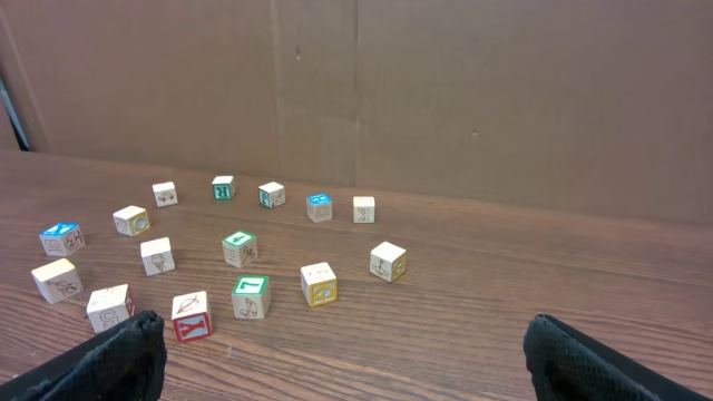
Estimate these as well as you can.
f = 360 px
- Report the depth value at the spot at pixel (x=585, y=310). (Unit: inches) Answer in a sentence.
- I'd estimate 14.3 inches.
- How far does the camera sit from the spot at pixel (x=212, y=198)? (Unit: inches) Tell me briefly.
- Approximately 23.8 inches.
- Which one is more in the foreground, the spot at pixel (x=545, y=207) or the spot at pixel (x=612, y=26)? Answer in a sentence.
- The spot at pixel (x=612, y=26) is closer to the camera.
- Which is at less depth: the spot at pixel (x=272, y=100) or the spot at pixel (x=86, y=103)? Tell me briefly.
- The spot at pixel (x=272, y=100), it seems.
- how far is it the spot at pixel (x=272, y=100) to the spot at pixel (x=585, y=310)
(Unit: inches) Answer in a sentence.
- It comes to 21.3 inches.
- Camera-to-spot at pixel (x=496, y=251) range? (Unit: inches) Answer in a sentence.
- I'd say 18.2 inches.
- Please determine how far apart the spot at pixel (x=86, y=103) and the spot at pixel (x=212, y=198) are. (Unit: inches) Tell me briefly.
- roughly 16.8 inches
